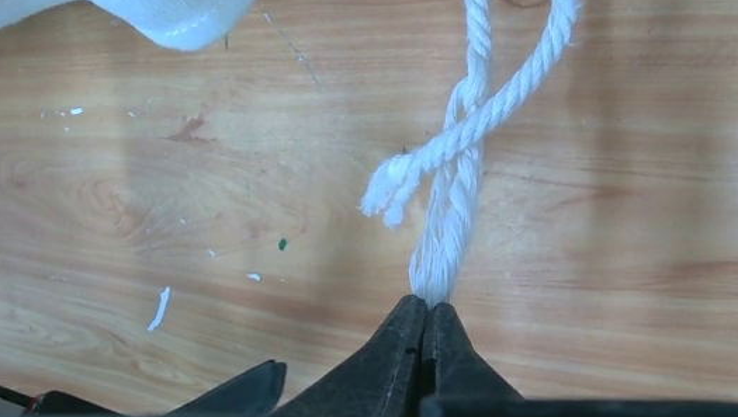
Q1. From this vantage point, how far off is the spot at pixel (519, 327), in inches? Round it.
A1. 9

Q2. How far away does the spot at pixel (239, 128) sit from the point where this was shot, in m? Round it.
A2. 0.27

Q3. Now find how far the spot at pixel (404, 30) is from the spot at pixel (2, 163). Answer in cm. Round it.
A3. 26

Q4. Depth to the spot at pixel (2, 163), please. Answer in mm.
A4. 364

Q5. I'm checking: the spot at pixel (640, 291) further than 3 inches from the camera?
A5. Yes.

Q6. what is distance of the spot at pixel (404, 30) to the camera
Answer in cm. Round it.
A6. 22

